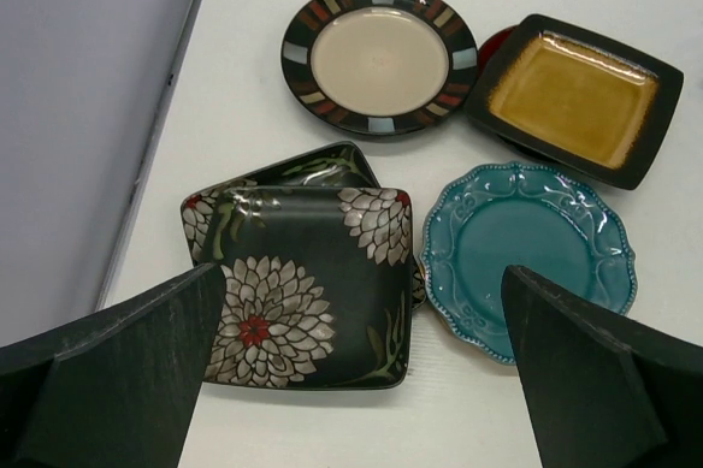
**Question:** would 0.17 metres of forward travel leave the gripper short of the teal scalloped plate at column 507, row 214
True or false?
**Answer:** true

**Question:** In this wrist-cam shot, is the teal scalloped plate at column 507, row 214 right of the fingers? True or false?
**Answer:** true

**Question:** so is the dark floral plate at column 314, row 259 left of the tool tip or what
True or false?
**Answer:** true

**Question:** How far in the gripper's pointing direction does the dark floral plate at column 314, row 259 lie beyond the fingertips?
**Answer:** approximately 0.168 metres

